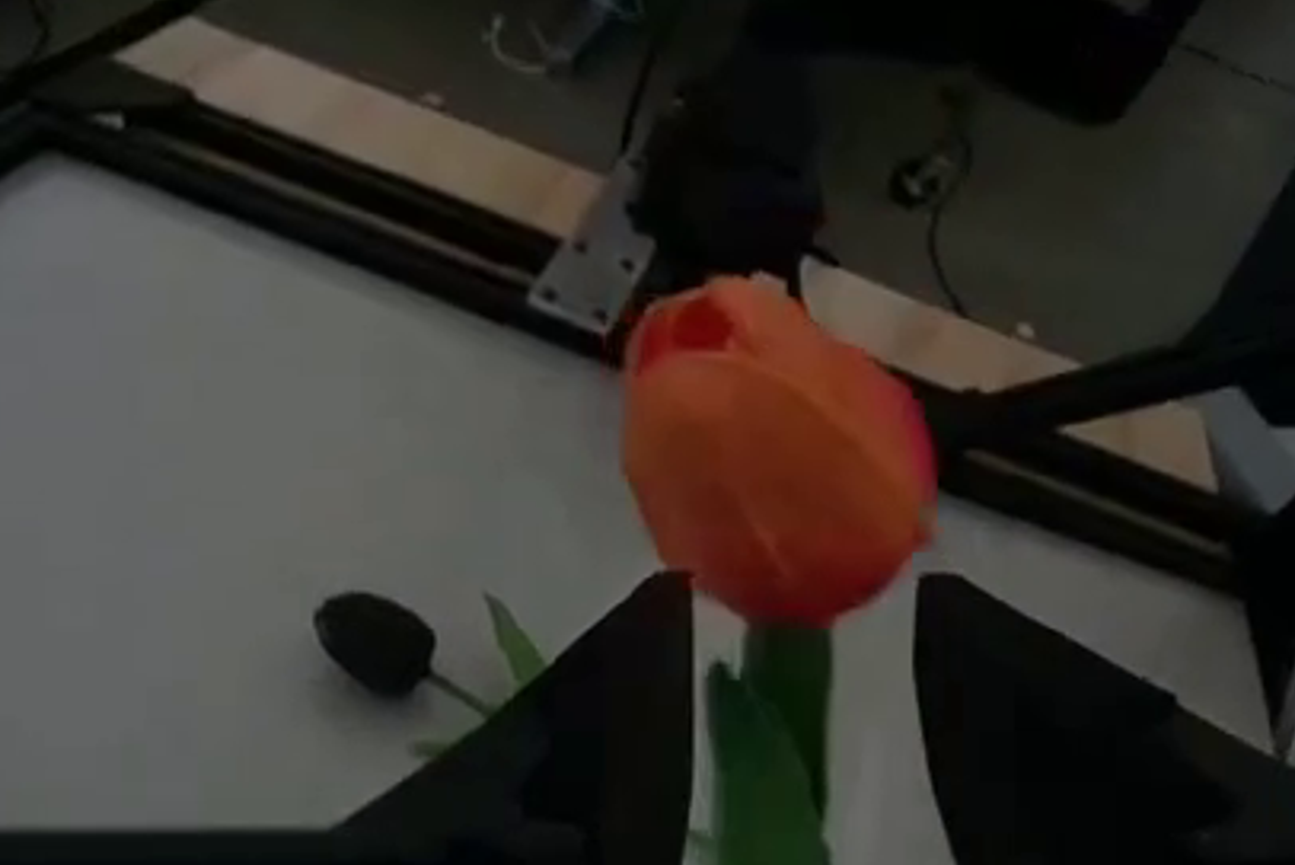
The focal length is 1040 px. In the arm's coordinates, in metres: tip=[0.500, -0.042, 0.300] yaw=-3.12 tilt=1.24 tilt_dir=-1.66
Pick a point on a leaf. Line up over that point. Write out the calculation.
Leaf: pixel (783, 841)
Where the gripper would land: (811, 627)
Gap right in the image ≈ 0.007 m (as if seen from straight overhead; perspective puts the point's pixel left of the landing spot)
Gap up in the image ≈ -0.007 m
Image right, in the arm's axes = (cos(yaw), sin(yaw)) = (cos(-3.12), sin(-3.12)) = (-1.000, -0.022)
Image up, in the arm's axes = (-sin(yaw), cos(yaw)) = (0.022, -1.000)
Move = gap right × image right + gap up × image up = 0.007 × (-1.000, -0.022) + (-0.007) × (0.022, -1.000) = (-0.007, 0.007) m
New position = tip + move = (0.500, -0.042) + (-0.007, 0.007) = (0.493, -0.035) m
Length of the move = √((-0.007)² + 0.007²) = 0.010 m
Already lined up (within 0.02 m)? 0.010 < 0.02, so yes
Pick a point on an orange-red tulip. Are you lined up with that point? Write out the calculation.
Orange-red tulip: pixel (776, 432)
Where the gripper would land: (811, 627)
Gap right in the image ≈ -0.010 m
Gap up in the image ≈ 0.007 m
Image right, in the arm's axes = (cos(yaw), sin(yaw)) = (cos(-3.12), sin(-3.12)) = (-1.000, -0.022)
Image up, in the arm's axes = (-sin(yaw), cos(yaw)) = (0.022, -1.000)
Move = gap right × image right + gap up × image up = -0.010 × (-1.000, -0.022) + 0.007 × (0.022, -1.000) = (0.010, -0.007) m
New position = tip + move = (0.500, -0.042) + (0.010, -0.007) = (0.510, -0.049) m
Length of the move = √(0.010² + (-0.007)²) = 0.012 m
Lined up (within 0.02 m)? 0.012 < 0.02, so yes
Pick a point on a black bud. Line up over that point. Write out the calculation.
Black bud: pixel (377, 639)
Where the gripper would land: (811, 627)
Gap right in the image ≈ -0.064 m
Gap up in the image ≈ 0.176 m
Image right, in the arm's axes = (cos(yaw), sin(yaw)) = (cos(-3.12), sin(-3.12)) = (-1.000, -0.022)
Image up, in the arm's axes = (-sin(yaw), cos(yaw)) = (0.022, -1.000)
Move = gap right × image right + gap up × image up = -0.064 × (-1.000, -0.022) + 0.176 × (0.022, -1.000) = (0.068, -0.175) m
New position = tip + move = (0.500, -0.042) + (0.068, -0.175) = (0.568, -0.217) m
Length of the move = √(0.068² + (-0.175)²) = 0.188 m
Already lined up (within 0.02 m)? 0.188 ≥ 0.02, so no
